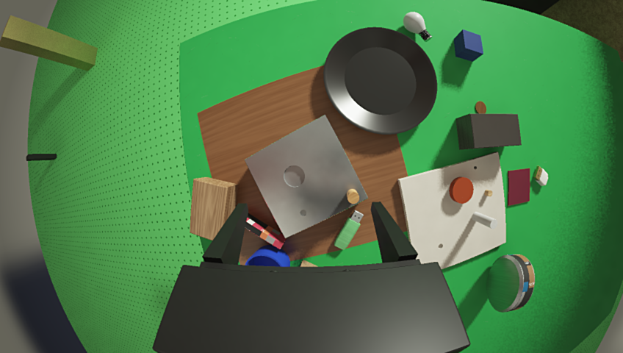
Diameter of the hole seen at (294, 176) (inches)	0.9 inches
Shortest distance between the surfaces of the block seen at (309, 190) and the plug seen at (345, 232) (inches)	0.4 inches
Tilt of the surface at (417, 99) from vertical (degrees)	65 degrees
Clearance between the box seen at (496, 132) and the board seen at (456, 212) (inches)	0.3 inches
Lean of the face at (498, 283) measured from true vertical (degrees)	0 degrees
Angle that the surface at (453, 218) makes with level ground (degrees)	0 degrees
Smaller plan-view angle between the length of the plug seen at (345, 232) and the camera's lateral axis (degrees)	62 degrees
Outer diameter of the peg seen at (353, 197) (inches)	0.5 inches
